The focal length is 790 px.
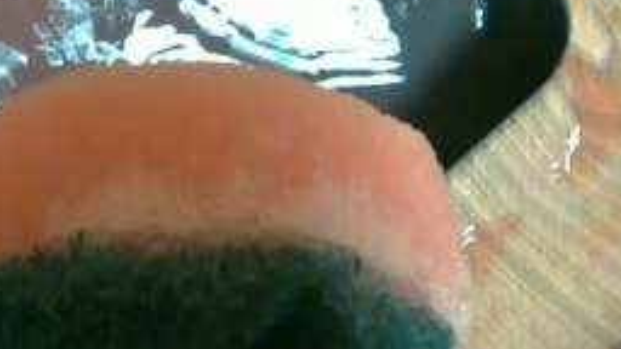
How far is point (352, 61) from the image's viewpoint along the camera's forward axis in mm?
281

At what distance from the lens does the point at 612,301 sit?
376mm

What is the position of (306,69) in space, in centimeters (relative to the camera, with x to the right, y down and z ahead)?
(-0.2, -3.7, 27.6)

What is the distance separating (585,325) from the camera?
377 millimetres

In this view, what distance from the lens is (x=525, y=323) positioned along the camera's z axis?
0.365m

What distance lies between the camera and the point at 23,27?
0.782 feet

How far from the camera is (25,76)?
0.245 meters

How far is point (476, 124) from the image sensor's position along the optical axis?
0.272 metres

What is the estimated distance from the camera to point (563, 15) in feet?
0.842

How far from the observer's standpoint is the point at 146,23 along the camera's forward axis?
9.90 inches
